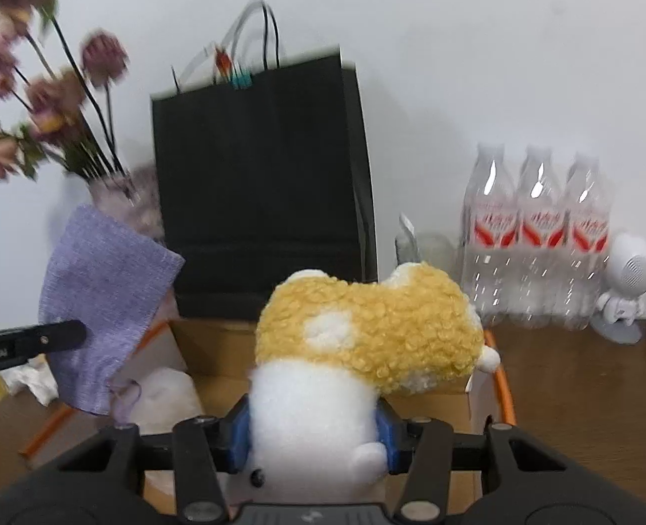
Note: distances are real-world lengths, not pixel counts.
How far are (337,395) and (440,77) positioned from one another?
0.43 m

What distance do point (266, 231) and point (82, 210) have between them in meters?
0.22

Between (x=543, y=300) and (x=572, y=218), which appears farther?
(x=543, y=300)

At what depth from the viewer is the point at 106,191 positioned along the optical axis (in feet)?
1.45

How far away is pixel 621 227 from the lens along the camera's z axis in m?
0.39

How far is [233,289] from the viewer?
454 mm

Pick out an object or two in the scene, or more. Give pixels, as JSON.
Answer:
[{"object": "box", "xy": [493, 369]}]

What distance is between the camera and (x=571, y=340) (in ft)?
1.26

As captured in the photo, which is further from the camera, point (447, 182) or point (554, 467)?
point (447, 182)

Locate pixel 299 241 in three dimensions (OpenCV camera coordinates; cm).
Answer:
(-2.6, -2.3, 40.7)

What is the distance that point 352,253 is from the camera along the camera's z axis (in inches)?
15.33

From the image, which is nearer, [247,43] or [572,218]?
[572,218]

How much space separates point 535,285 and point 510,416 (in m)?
0.28

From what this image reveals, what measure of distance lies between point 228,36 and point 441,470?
0.56 m

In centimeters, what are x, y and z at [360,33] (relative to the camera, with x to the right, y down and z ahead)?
(4.9, -30.1, 41.5)

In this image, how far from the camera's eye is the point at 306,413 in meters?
0.11

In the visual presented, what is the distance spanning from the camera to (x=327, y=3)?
1.338 ft

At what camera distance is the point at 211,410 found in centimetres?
34.1
